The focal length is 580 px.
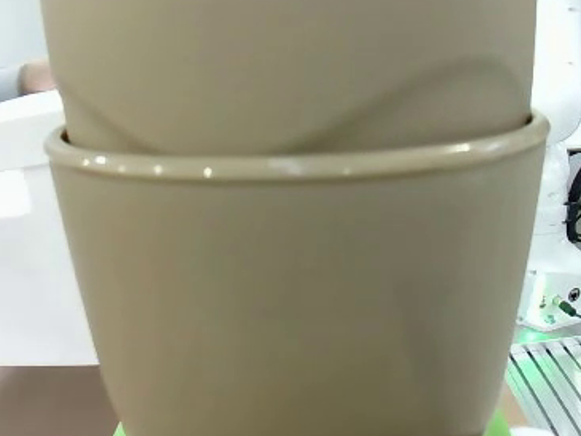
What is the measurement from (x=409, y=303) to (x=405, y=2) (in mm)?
35

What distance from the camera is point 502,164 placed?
6.6cm

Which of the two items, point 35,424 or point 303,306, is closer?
point 303,306

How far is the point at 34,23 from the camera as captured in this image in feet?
9.05

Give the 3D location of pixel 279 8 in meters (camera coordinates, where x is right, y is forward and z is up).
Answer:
(-0.001, 0.056, 0.021)

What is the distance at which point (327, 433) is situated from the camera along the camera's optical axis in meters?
0.07

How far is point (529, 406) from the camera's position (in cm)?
67.2

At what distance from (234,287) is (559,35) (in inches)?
28.96

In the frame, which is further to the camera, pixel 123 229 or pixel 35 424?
pixel 35 424

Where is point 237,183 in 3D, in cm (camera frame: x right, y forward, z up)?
(-0.6, 6.1, 0.4)

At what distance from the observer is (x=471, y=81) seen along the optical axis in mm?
63

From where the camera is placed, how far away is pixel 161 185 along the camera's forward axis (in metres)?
0.06

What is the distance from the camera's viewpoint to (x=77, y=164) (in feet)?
0.22

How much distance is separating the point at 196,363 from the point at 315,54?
4.1cm

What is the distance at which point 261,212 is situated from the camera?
6.2 cm

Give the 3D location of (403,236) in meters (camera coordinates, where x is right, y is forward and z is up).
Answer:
(0.013, 0.065, -0.002)

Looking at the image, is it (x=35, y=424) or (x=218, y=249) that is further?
(x=35, y=424)

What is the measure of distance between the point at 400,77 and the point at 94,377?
22.07 inches

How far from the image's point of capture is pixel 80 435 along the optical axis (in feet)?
1.51

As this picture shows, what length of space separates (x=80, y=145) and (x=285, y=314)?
3.4cm

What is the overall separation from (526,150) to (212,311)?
4.3 cm
